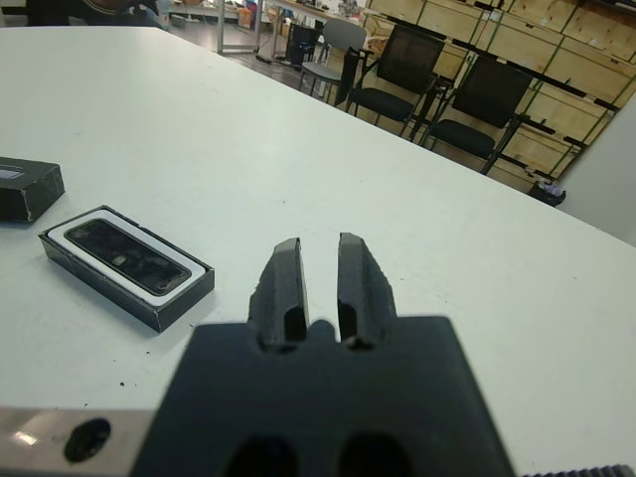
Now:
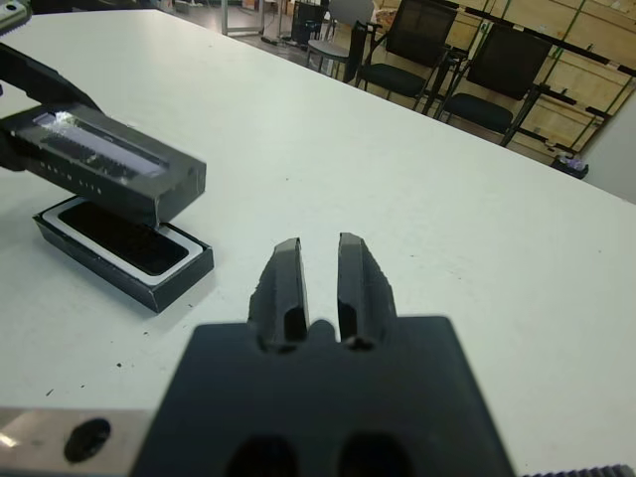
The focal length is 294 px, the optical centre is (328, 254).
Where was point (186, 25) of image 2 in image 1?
[185, 44]
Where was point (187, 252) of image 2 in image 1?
[190, 274]
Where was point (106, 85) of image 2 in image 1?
[108, 103]
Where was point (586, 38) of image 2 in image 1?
[565, 72]
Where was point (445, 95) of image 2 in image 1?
[432, 121]
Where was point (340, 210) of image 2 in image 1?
[334, 233]
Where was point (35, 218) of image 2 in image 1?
[40, 236]
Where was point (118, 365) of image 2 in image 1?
[121, 384]
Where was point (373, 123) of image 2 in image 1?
[365, 149]
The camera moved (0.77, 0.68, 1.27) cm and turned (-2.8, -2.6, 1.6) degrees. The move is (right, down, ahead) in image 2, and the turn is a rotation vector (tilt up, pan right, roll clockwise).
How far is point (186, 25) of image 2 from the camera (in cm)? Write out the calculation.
In image 1: (185, 44)
Lens distortion: small
Corrected for the turn = (185, 44) rotated by (2.8, 2.6, -1.6) degrees = (190, 30)
Shift in y = 30 − 25 = 5 px, too small to triangulate
Depth by eye ≈ 68.9 cm
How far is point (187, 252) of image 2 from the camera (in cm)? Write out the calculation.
In image 1: (190, 274)
Lens distortion: small
Corrected for the turn = (190, 274) rotated by (2.8, 2.6, -1.6) degrees = (207, 263)
Shift in x = 207 − 187 = 20 px
Pixels from centre = 207 − 328 = -121 px
Depth = (focal length × move right − pixels from centre × move ahead) ÷ shift = (294 × 0.77 − (-121) × 1.27) ÷ 20 = (226.38 − (-153.67)) ÷ 20 = 380.05 ÷ 20 = 19.0 cm
